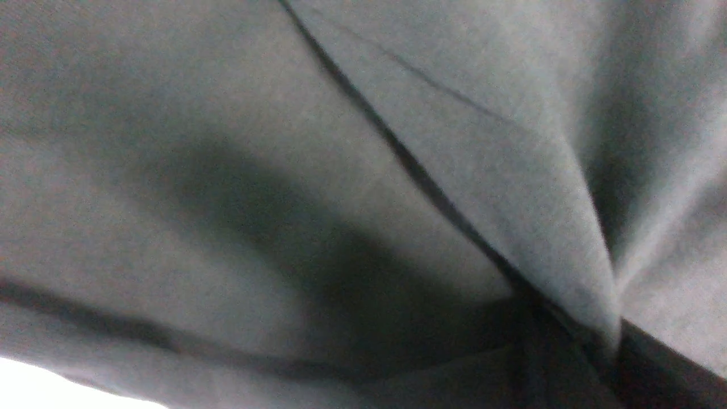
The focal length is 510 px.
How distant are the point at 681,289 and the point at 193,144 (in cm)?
12.0

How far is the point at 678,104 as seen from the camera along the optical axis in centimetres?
11.5

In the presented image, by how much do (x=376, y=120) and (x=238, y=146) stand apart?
3.2 cm

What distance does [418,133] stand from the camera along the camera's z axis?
116mm

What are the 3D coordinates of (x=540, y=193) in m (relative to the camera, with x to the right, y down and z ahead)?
(0.036, -0.004, 0.112)

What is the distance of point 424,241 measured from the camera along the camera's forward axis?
0.118 metres

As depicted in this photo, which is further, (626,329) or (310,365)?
(310,365)

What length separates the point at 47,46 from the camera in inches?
4.22

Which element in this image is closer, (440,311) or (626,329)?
(626,329)

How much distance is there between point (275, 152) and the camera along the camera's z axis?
115 millimetres

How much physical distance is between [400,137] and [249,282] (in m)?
0.048

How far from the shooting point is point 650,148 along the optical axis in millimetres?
117

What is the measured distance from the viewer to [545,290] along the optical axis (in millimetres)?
114

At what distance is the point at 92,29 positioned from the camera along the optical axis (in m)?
0.108

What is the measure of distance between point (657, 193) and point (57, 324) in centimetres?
14.1

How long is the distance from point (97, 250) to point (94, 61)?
41 millimetres

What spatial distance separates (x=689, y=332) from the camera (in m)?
0.126

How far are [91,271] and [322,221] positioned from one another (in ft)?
0.176

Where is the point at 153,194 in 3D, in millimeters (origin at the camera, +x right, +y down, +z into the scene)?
(-50, -4, 117)

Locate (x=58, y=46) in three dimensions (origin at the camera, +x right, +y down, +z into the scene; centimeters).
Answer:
(-6.6, -3.5, 10.8)

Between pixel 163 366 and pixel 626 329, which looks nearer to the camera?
pixel 626 329
